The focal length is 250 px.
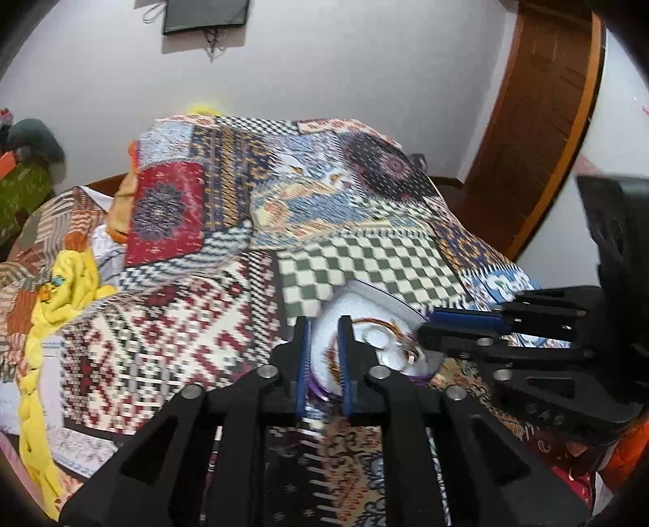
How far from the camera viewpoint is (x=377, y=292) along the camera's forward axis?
198mm

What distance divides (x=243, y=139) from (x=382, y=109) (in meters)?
1.185

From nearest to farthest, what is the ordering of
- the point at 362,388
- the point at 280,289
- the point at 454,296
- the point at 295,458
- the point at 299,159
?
the point at 362,388 < the point at 295,458 < the point at 280,289 < the point at 454,296 < the point at 299,159

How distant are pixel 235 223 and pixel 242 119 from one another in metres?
0.398

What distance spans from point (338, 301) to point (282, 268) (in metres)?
0.066

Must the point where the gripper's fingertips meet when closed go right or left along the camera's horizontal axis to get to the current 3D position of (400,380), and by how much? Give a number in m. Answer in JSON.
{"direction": "right", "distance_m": 0.025}

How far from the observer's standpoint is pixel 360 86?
1175 mm

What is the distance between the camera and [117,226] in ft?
1.215

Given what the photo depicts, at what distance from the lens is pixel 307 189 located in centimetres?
44.5

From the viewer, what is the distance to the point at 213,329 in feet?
0.585

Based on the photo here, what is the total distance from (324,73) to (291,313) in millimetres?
1360

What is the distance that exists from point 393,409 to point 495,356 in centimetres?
7.1

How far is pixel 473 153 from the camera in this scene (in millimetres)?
1743

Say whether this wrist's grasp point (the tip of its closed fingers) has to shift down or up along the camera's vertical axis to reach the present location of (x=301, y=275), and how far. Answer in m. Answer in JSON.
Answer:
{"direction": "up", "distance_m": 0.022}

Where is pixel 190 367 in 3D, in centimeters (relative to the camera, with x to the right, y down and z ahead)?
(-10.0, 7.9, 15.3)

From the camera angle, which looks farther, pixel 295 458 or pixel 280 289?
pixel 280 289

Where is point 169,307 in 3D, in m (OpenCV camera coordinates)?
(-0.129, 0.039, 0.175)

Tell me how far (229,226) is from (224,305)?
25.7 centimetres

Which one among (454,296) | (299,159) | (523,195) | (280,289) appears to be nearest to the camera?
(280,289)

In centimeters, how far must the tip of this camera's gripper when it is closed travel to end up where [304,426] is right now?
8.2

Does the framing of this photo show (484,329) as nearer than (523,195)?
Yes

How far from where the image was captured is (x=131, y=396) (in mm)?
116

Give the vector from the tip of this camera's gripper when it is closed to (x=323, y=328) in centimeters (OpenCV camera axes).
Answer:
(-0.1, 1.3, 4.0)

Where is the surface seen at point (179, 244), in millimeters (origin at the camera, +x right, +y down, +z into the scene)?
(-251, -28, 375)

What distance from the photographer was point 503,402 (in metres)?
0.076

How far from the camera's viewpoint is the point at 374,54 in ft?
3.379
